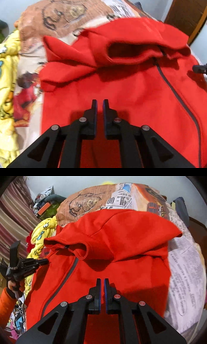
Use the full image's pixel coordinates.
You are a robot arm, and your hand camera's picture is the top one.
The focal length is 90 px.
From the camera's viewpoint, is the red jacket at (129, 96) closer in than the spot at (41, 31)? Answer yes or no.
yes
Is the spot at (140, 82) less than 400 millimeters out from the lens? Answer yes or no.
yes
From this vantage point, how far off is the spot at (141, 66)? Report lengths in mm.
170 millimeters
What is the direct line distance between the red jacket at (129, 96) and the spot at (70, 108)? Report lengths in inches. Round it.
4 inches
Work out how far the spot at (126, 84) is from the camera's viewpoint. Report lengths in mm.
147 millimeters
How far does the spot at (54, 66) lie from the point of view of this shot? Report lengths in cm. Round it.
16 centimeters
